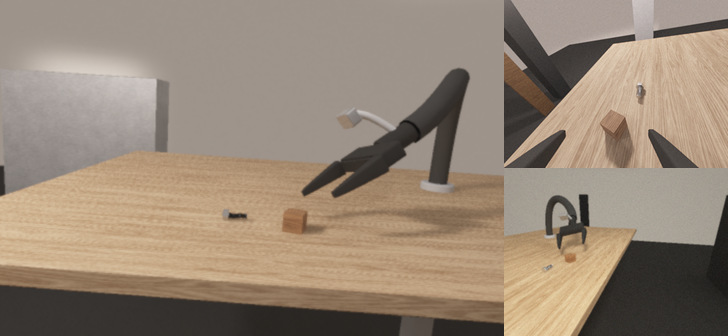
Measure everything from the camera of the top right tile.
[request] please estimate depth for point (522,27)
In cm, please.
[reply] 115.2 centimetres or so.
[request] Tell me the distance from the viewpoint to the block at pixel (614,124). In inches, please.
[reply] 6.5 inches.
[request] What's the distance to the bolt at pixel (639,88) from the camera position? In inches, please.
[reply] It's roughly 9.8 inches from the lens.
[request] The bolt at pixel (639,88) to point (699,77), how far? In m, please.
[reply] It comes to 0.162 metres.
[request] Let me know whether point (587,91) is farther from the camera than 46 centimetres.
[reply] Nope
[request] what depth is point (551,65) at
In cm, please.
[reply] Looks like 149.2 centimetres.
